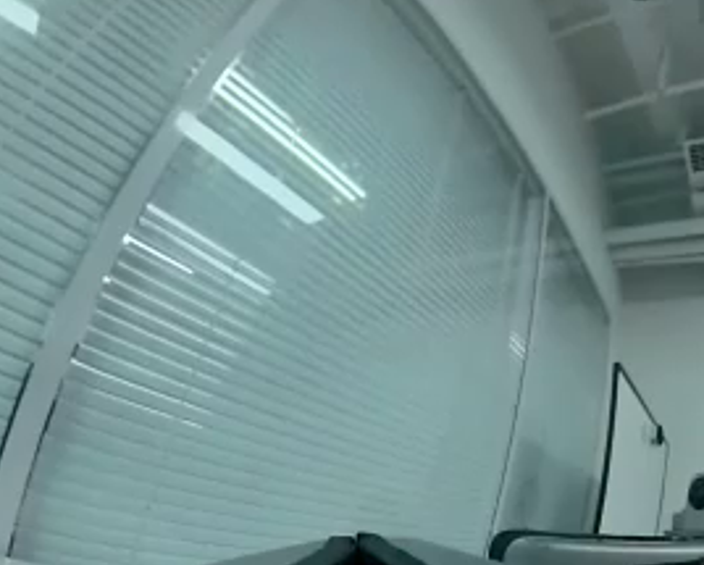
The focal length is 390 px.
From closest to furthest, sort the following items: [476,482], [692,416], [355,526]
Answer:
[355,526]
[476,482]
[692,416]

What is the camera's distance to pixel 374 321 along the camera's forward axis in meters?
0.724

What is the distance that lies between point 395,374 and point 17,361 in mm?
610

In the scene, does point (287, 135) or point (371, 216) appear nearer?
point (287, 135)

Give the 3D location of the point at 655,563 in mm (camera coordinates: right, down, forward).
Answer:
(116, 101, 105)

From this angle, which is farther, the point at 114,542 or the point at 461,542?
the point at 461,542

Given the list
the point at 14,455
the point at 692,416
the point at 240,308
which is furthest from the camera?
the point at 692,416

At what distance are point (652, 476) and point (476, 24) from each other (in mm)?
1806

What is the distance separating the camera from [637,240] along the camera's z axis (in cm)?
198.5

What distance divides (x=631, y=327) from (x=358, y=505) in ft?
7.288

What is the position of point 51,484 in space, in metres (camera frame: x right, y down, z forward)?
(-0.338, 0.217, 0.339)

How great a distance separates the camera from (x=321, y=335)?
0.638 meters

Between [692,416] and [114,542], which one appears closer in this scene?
[114,542]

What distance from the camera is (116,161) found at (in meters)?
0.443

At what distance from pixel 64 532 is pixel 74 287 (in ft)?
0.936

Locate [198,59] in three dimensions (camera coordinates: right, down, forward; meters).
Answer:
(-0.220, -0.334, 0.535)

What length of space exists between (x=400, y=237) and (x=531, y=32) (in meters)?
1.485

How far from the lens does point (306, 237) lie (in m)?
0.642

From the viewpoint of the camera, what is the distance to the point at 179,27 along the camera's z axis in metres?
0.520

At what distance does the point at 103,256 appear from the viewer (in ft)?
1.356

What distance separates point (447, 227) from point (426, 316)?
0.785ft

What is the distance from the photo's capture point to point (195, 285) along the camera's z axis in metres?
0.503

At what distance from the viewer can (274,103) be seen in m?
0.632
